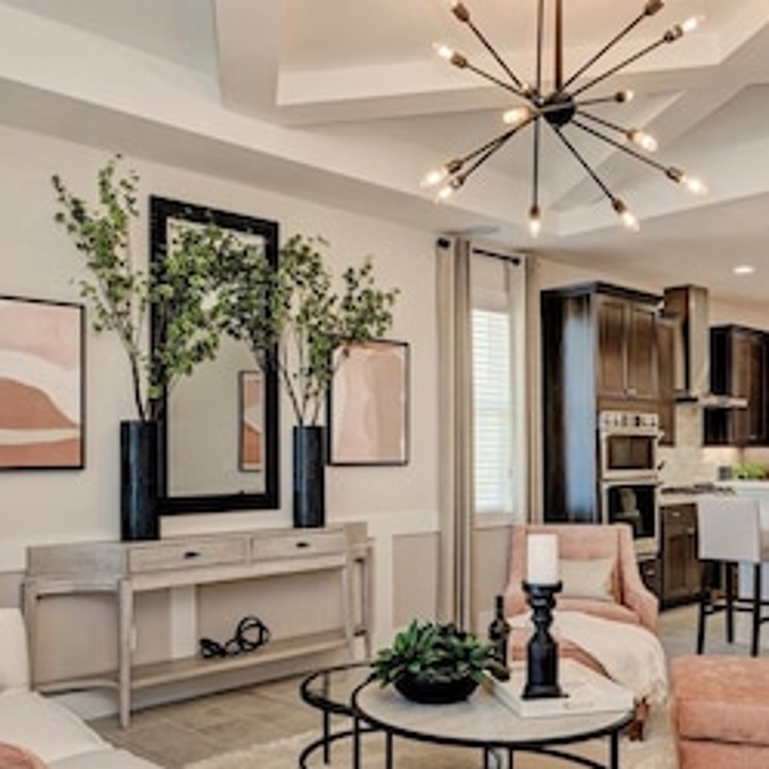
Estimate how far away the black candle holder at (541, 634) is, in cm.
297.9
